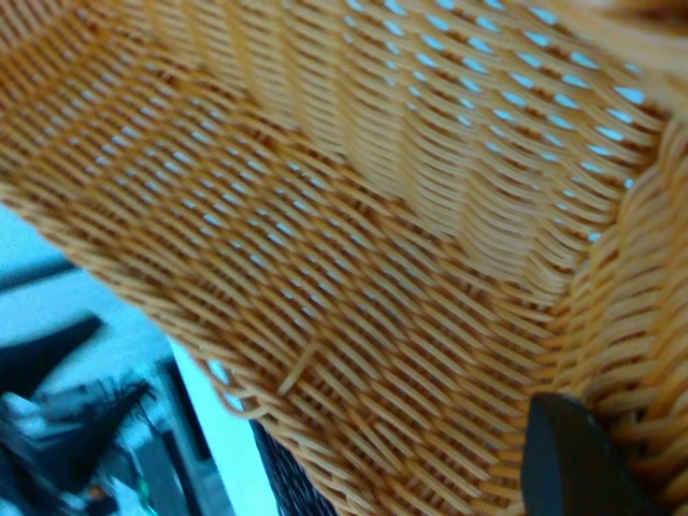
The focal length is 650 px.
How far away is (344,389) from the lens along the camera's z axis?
0.218 m

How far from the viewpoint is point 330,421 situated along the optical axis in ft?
0.690
